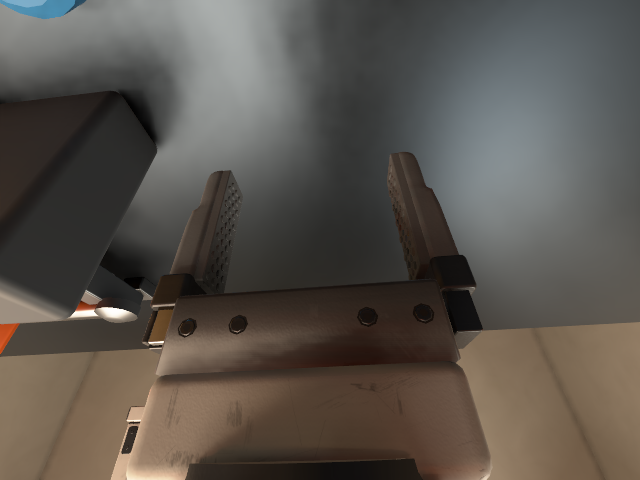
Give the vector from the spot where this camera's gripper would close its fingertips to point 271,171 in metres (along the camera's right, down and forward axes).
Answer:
(-0.038, -0.030, 0.115)

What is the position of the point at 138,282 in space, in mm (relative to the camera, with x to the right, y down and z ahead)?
(-245, 57, 377)

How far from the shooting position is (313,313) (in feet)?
0.22

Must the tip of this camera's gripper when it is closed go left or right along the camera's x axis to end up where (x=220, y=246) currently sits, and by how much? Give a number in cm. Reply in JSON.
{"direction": "left", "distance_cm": 3.3}

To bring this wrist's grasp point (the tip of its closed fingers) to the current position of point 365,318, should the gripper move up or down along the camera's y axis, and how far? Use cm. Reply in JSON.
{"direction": "down", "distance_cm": 4.7}

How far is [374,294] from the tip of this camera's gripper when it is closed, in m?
0.07

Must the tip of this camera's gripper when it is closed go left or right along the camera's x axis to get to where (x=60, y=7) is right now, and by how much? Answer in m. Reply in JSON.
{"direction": "left", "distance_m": 0.117}

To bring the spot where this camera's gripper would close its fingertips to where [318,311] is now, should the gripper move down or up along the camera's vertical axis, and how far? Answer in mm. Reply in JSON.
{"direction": "down", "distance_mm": 46}

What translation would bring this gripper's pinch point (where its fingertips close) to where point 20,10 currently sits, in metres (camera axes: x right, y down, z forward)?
(-0.136, -0.078, 0.004)

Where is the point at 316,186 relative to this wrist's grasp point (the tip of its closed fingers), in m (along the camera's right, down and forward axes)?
(0.001, -0.020, 0.130)

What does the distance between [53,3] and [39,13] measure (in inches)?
0.44

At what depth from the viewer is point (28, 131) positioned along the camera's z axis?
0.16m

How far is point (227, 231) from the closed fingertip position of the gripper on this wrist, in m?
0.04

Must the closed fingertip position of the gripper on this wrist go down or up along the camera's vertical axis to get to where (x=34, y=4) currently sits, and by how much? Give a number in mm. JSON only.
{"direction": "up", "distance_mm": 78}

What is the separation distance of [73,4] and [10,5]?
26 mm

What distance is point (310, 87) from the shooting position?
0.19 meters

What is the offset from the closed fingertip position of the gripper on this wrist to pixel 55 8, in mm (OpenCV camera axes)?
(-119, -79, 3)

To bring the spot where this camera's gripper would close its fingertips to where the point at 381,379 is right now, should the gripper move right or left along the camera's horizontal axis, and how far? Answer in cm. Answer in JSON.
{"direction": "right", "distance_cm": 1.7}

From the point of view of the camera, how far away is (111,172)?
170mm
